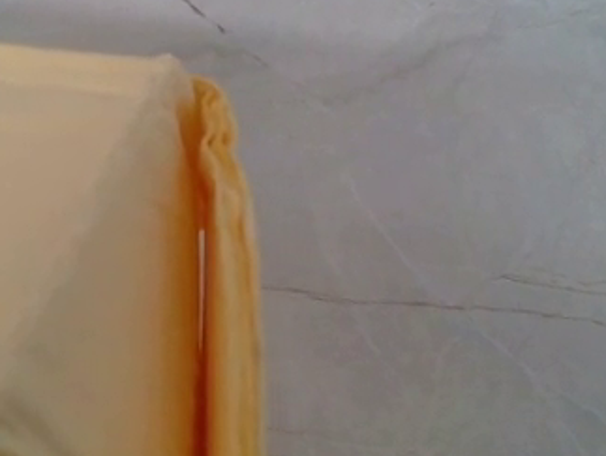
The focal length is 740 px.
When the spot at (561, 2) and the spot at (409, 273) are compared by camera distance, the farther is the spot at (561, 2).
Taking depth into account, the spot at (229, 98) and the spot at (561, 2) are 0.08 meters apart.
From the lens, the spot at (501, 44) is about 0.17 meters away.
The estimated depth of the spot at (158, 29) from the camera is 0.17 meters.
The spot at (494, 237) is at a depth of 0.15 meters.
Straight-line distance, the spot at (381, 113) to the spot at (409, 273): 0.04 meters.
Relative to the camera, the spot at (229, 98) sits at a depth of 0.16 meters.
